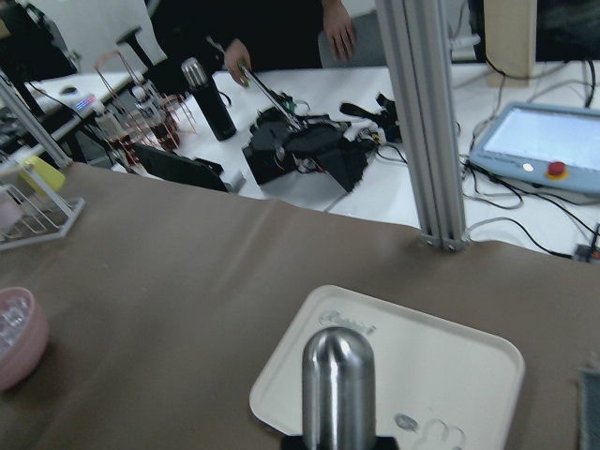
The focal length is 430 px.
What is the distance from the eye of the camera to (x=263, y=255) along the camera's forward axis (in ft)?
2.611

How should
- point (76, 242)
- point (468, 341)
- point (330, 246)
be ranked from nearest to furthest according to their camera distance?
point (468, 341)
point (330, 246)
point (76, 242)

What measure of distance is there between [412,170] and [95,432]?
1.973 feet

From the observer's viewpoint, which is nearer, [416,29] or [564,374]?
[416,29]

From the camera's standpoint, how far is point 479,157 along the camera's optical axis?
90.5 centimetres

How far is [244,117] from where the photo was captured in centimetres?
143.3

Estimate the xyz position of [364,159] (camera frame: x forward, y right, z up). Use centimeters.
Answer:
(99.0, 14.4, 14.6)

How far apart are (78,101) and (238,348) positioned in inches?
70.15

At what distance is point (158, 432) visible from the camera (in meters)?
0.610

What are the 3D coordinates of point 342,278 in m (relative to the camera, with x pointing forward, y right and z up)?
(0.698, 0.067, -0.089)

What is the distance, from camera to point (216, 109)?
130.4 cm

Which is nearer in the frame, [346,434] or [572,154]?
[346,434]

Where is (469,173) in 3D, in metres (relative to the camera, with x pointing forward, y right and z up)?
(0.919, 0.356, 0.105)

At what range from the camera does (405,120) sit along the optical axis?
0.535 m

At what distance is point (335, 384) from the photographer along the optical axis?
11.2cm

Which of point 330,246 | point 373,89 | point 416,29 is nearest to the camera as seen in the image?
point 416,29

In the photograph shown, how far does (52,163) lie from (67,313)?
0.734 metres

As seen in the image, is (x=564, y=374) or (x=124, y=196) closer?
(x=564, y=374)

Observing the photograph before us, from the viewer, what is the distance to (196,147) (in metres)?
1.390

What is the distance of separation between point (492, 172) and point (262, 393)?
0.620 metres

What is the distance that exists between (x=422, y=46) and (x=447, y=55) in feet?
0.108

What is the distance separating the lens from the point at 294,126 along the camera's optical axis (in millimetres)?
1021

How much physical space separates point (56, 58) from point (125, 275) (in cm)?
142.2
